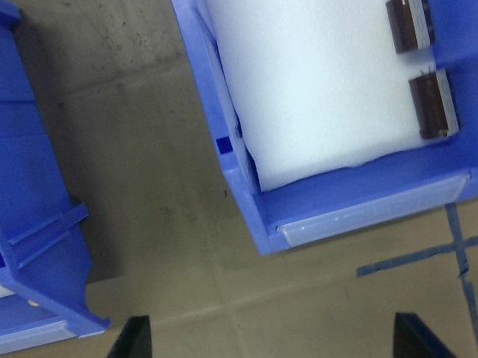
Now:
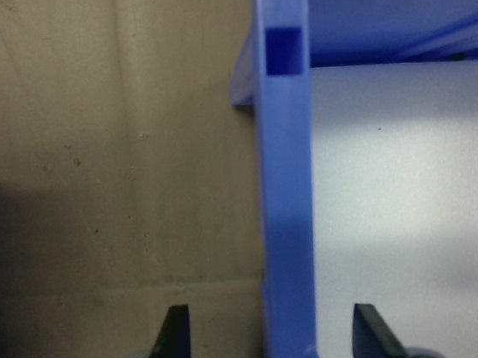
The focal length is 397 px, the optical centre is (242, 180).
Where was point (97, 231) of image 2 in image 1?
[107, 39]
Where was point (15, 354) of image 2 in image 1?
[78, 132]
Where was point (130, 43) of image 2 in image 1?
out of view
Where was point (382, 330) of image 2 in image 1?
on the gripper
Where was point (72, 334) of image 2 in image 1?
[108, 111]
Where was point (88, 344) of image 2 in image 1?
[119, 116]
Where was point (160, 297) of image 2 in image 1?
[154, 74]
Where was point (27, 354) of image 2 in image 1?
[85, 130]
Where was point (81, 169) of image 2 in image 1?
[88, 1]
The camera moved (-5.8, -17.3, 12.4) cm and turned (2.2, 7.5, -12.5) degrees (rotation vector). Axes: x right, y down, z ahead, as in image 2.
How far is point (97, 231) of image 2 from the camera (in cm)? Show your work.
Match in image 1: (107, 39)
Lens distortion: small
Without the rotation = (107, 39) rotated by (-2.2, -7.5, 12.5) degrees = (83, 17)
Disparity in y = 17 − 231 = -214 px
Pixels from centre = 17 − 180 = -163 px
Depth = (focal length × move down − pixels from centre × move ahead) / disparity = (397 × (-17.3) − (-163) × 12.4) / (-214) = (-6868.1 − (-2021.2)) / (-214) = -4846.9 / (-214) = 22.6 cm
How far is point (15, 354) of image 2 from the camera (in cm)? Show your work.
Match in image 1: (78, 132)
Lens distortion: small
Without the rotation = (78, 132) rotated by (-2.2, -7.5, 12.5) degrees = (29, 103)
Disparity in y = 103 − 354 = -251 px
Pixels from centre = 103 − 180 = -77 px
Depth = (focal length × move down − pixels from centre × move ahead) / disparity = (397 × (-17.3) − (-77) × 12.4) / (-251) = (-6868.1 − (-954.8)) / (-251) = -5913.3 / (-251) = 23.6 cm
